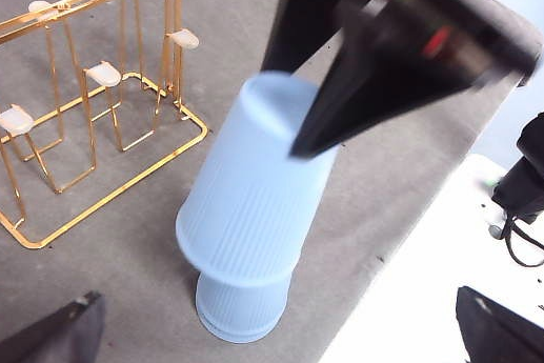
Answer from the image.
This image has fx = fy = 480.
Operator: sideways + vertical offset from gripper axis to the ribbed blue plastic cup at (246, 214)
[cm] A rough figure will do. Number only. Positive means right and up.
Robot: -2, -4
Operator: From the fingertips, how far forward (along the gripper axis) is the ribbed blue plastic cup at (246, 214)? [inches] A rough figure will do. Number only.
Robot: 6
